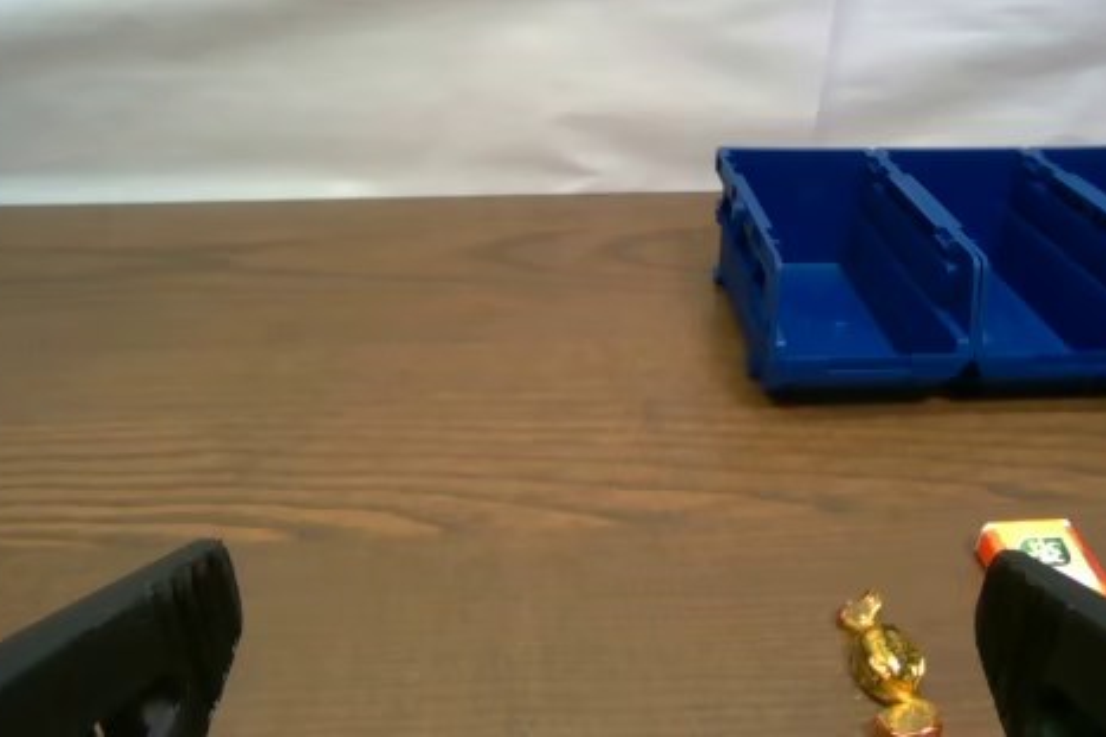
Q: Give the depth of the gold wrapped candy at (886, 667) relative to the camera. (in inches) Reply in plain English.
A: Looks like 10.0 inches.
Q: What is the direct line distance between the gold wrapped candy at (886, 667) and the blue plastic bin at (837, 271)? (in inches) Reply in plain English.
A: Approximately 11.5 inches.
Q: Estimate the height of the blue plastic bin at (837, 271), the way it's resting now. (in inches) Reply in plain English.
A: I'd say 3.2 inches.
